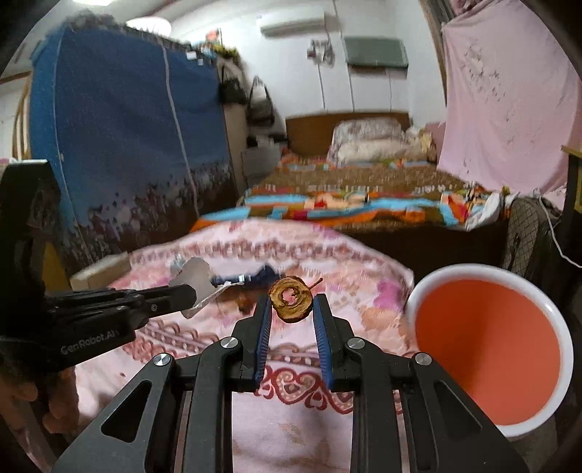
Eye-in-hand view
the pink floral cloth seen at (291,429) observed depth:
9.1 cm.
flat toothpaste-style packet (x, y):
No flat toothpaste-style packet in view.
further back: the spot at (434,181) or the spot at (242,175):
The spot at (242,175).
